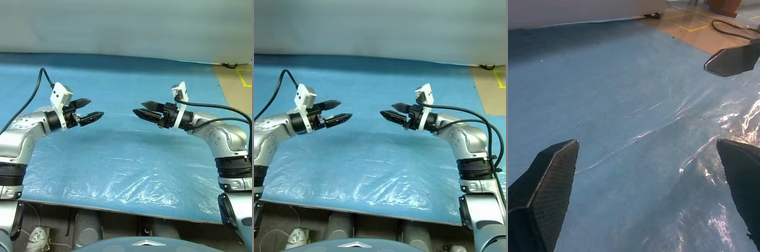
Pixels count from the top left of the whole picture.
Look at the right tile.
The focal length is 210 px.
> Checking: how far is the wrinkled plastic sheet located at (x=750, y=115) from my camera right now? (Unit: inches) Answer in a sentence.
Seen from the camera, the wrinkled plastic sheet located at (x=750, y=115) lies at a depth of 14.9 inches.
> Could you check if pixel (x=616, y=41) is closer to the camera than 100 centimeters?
yep
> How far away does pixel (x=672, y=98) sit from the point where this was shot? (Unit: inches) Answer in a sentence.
Along the camera's viewing axis, pixel (x=672, y=98) is 14.7 inches out.
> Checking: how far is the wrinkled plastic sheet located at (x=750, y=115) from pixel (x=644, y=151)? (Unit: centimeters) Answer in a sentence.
The Euclidean distance from the wrinkled plastic sheet located at (x=750, y=115) to pixel (x=644, y=151) measures 23.0 centimeters.
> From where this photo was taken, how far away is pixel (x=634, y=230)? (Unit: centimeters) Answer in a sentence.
Pixel (x=634, y=230) is at a depth of 19.1 centimeters.
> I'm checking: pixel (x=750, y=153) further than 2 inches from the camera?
yep
